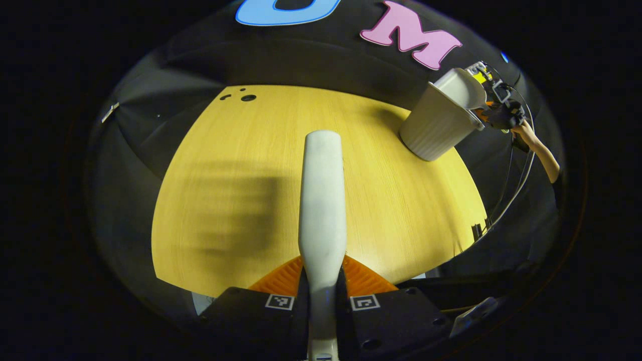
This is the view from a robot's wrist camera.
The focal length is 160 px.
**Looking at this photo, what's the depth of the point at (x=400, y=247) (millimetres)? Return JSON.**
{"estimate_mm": 284}

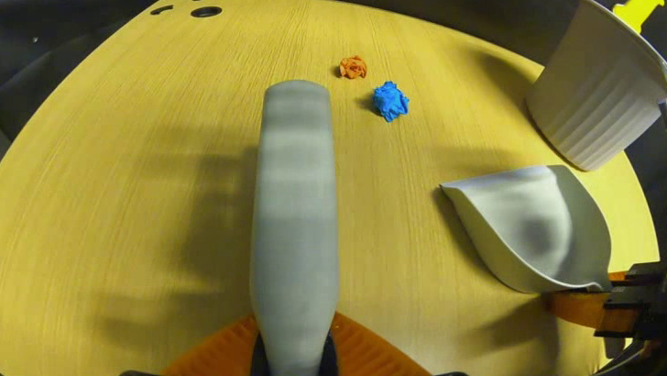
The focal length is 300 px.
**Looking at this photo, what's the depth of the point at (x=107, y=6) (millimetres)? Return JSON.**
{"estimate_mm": 330}

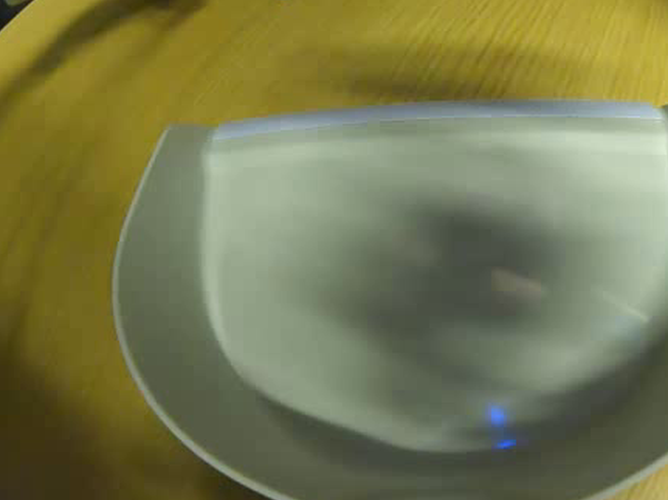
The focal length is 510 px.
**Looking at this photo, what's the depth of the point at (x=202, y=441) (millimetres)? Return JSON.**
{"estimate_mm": 119}

